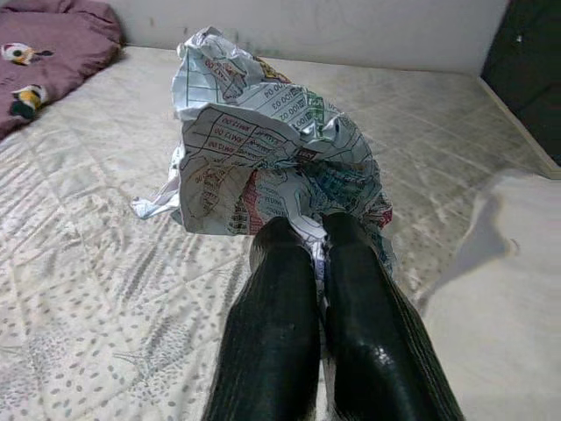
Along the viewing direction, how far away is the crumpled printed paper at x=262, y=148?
0.101 m
